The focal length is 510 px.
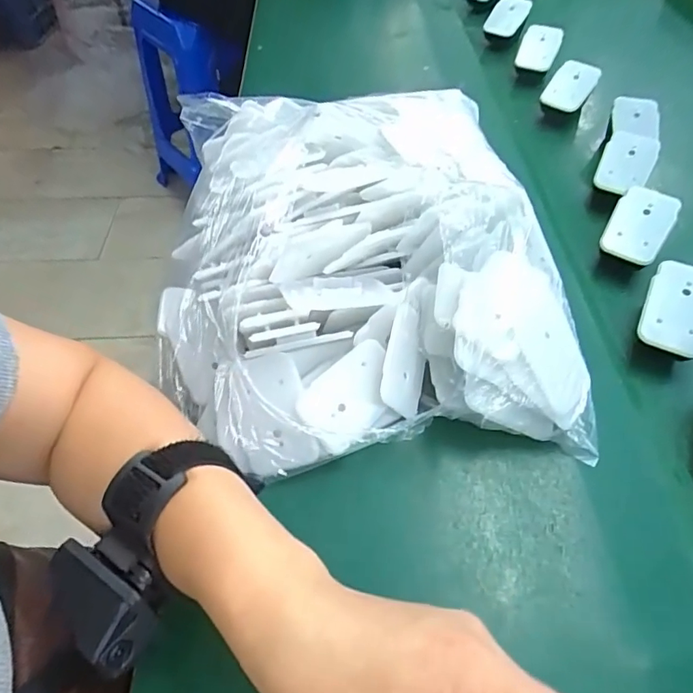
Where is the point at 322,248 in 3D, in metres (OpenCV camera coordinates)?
(-0.015, -0.060, 0.311)

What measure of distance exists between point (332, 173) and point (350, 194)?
0.106 ft

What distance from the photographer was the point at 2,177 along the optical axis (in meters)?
1.490

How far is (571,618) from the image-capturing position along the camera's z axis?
0.259m

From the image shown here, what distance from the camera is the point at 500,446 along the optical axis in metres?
0.321

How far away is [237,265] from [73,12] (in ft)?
5.785

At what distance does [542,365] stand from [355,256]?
0.134 metres

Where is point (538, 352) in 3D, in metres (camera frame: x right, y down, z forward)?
(0.111, 0.004, 0.294)

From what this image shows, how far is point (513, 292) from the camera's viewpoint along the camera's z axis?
0.300m

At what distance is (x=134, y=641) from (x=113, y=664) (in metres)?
0.011

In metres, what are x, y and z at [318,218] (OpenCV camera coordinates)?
(-0.018, -0.082, 0.328)

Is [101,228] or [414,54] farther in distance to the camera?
[101,228]

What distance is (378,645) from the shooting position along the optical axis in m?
0.172

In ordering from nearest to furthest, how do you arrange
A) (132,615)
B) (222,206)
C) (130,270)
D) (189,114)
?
(132,615) < (222,206) < (189,114) < (130,270)

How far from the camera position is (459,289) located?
31.2 centimetres

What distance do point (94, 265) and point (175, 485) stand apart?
4.551ft

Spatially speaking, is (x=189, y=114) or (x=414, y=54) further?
(x=414, y=54)

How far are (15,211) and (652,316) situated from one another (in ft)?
5.396

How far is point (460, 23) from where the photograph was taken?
2.143 ft

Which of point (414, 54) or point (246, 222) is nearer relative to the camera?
point (246, 222)

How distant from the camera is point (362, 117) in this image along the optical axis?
14.43 inches

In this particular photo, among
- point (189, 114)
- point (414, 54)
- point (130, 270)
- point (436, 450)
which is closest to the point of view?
point (436, 450)

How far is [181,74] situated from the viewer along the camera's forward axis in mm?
1225
